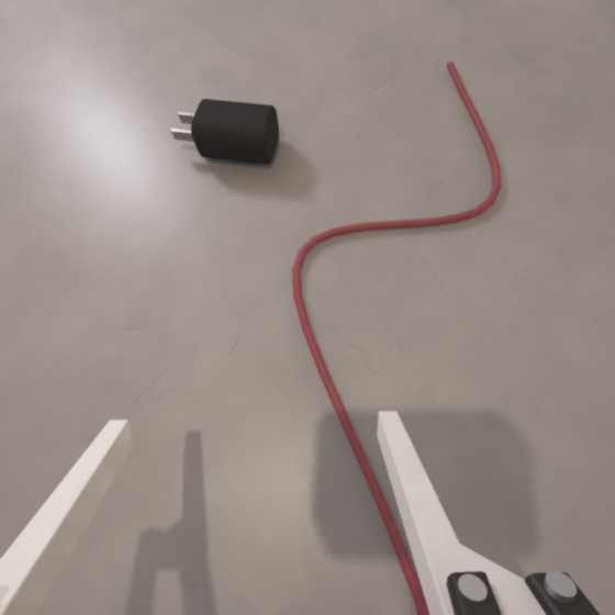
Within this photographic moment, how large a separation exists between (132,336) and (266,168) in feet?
0.383

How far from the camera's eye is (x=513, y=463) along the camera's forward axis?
0.161 meters

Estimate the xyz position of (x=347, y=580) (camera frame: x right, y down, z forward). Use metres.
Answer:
(0.015, 0.102, 0.149)

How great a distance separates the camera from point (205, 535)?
15.8 cm

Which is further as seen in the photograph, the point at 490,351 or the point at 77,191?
the point at 77,191

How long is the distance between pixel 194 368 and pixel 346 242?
0.320 feet

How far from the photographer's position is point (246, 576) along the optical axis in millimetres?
152

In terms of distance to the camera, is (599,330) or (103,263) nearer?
(599,330)

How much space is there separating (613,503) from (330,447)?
111 millimetres

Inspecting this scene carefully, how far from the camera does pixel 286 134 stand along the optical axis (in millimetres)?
237

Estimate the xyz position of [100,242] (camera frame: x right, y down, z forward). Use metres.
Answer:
(-0.111, -0.035, 0.215)

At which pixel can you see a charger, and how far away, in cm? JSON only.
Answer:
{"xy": [232, 131], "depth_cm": 20.9}

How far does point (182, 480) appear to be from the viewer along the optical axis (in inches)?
6.54

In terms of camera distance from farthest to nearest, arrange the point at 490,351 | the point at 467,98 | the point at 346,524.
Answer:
the point at 467,98 > the point at 490,351 > the point at 346,524

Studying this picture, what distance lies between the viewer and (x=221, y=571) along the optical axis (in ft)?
0.501

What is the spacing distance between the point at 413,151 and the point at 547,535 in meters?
0.193

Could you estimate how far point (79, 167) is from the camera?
0.236 m

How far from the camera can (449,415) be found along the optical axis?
0.170 metres
